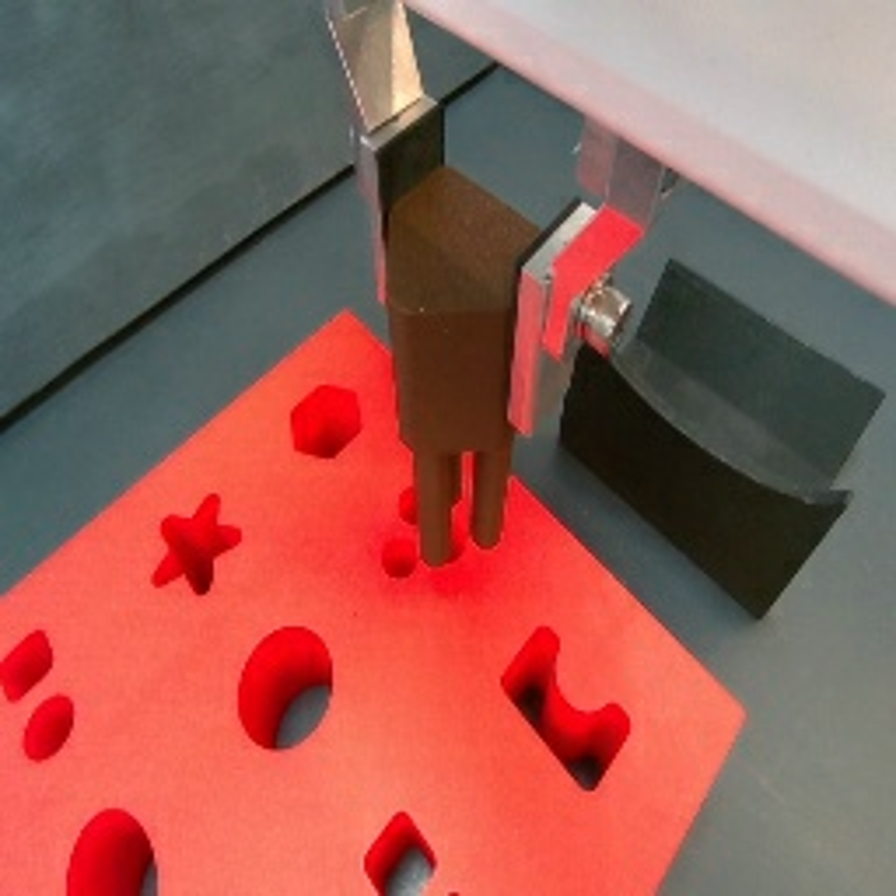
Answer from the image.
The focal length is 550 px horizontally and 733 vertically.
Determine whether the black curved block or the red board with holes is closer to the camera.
the red board with holes

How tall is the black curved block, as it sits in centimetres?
6.6 centimetres

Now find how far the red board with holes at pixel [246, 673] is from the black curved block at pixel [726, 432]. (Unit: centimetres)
25.8 centimetres

